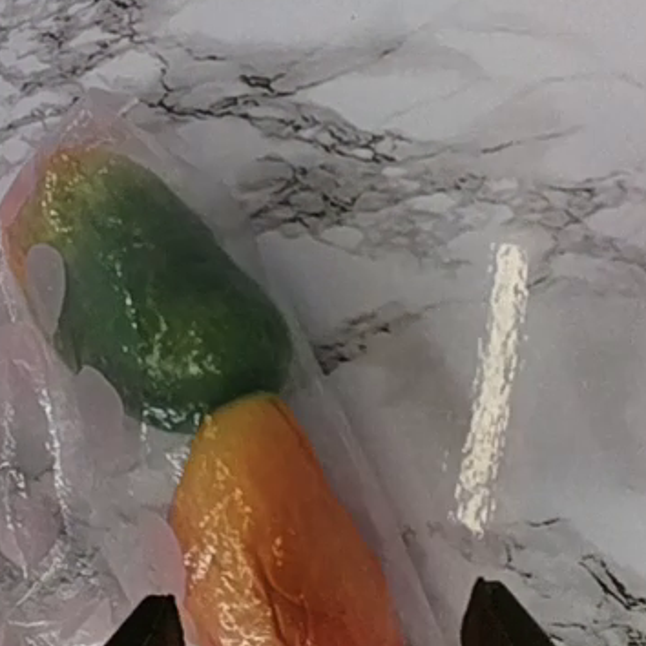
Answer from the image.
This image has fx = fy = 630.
If a box is put right beside the green fruit at 163,312 on its right-hand side in the picture, is it horizontally closer to the mango at 289,601 than the green fruit at 163,312 is?
=> yes
For someone facing the camera, would it be right to tell them the green fruit at 163,312 is on their right compared to the mango at 289,601?
=> yes
